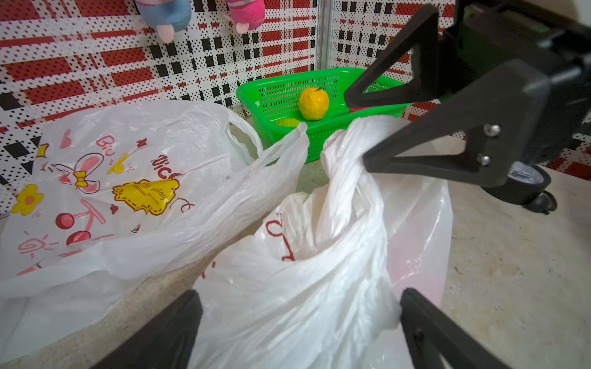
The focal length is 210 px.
- How far is the bag seen at (296,292) in front of your fingers, counting only the direction they point?
- 0.5 centimeters
